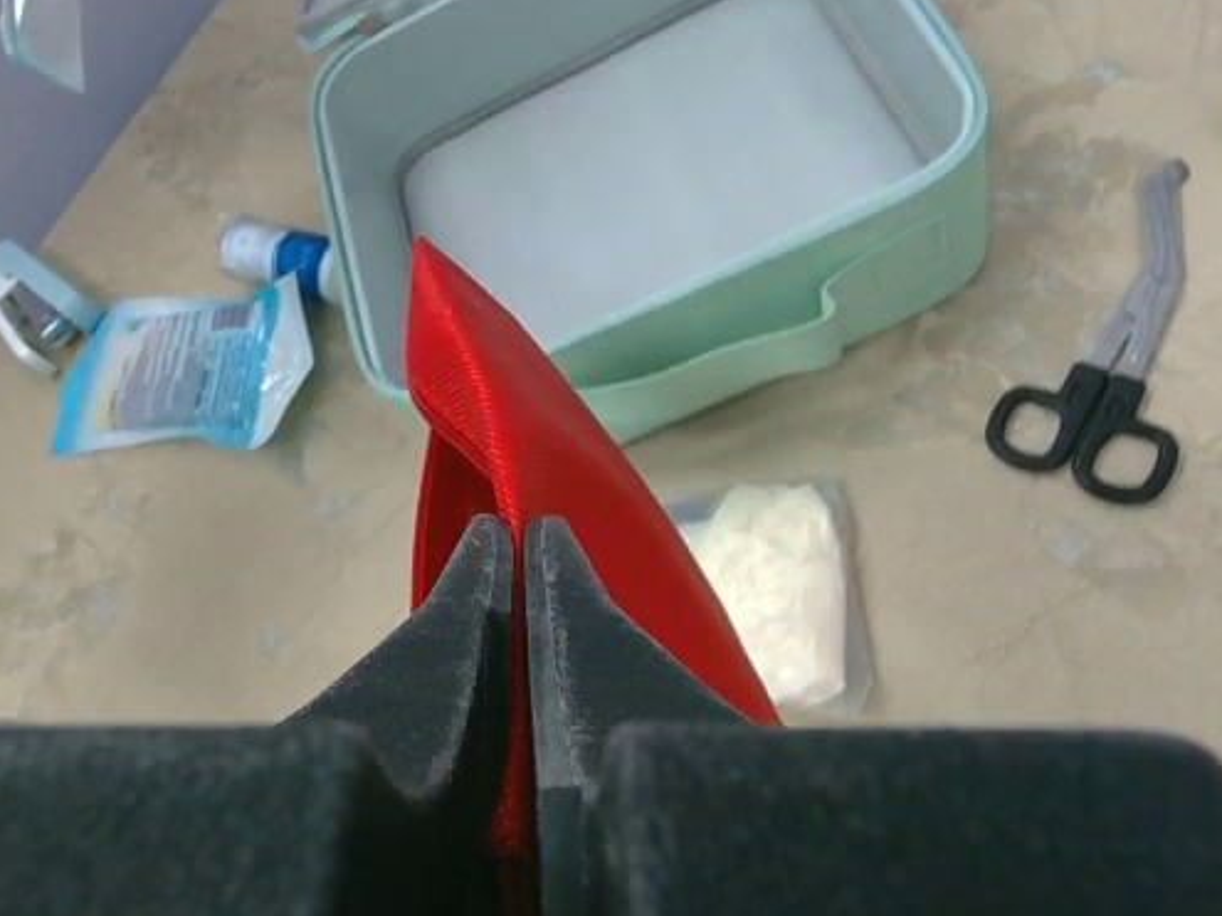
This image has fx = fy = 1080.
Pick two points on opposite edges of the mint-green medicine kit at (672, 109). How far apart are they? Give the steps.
Physical span ≈ 27.3 cm
Opposite edges: (319, 172), (966, 58)
Span in pixels = √((966 - 319)² + (172 - 58)²) = 657 px
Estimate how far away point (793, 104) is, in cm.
49.7
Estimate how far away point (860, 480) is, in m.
0.414
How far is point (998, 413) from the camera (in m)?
0.401
